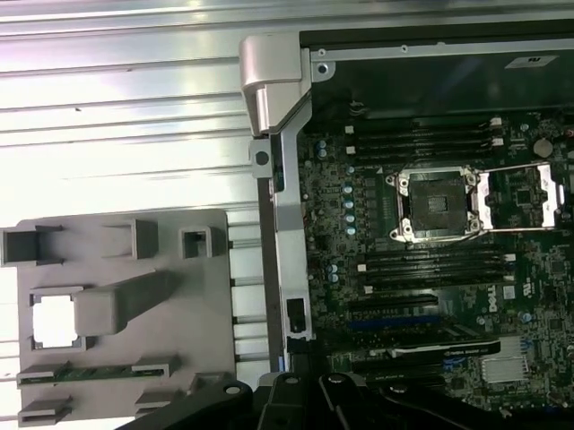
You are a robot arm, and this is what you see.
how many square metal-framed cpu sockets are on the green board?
there is one cpu socket on the board.
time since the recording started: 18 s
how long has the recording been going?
18 seconds
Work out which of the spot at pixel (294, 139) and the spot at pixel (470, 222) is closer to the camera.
the spot at pixel (294, 139)
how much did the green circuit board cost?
can't tell from the photo
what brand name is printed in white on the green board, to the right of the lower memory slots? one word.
dell
